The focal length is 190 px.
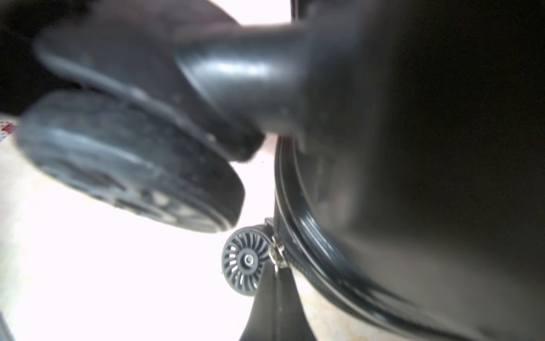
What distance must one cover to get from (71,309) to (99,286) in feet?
0.104

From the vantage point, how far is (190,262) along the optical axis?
21.5 cm

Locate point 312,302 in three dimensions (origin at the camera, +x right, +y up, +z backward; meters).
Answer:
(0.038, -0.117, -0.180)

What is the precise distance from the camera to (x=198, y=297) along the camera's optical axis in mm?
197

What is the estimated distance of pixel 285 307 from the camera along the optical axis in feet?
0.227

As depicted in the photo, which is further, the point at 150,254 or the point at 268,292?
the point at 150,254

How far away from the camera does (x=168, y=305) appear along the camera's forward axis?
0.197 metres

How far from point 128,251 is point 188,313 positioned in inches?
4.29

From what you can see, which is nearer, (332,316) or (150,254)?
(332,316)

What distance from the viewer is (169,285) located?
0.679 ft

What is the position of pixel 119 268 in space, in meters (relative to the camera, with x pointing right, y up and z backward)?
(-0.181, -0.110, -0.225)

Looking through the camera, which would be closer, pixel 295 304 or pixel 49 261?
pixel 295 304

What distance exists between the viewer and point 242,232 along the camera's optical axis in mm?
183

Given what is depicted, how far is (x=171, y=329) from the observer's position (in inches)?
7.36

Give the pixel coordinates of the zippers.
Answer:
[277, 255]

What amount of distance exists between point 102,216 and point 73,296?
0.087 metres

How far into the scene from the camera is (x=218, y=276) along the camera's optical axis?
20.3cm

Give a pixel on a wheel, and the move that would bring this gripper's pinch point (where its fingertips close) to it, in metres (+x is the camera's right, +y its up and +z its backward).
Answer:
[246, 261], offset (-0.025, -0.029, -0.081)

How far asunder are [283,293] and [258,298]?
0.010 meters
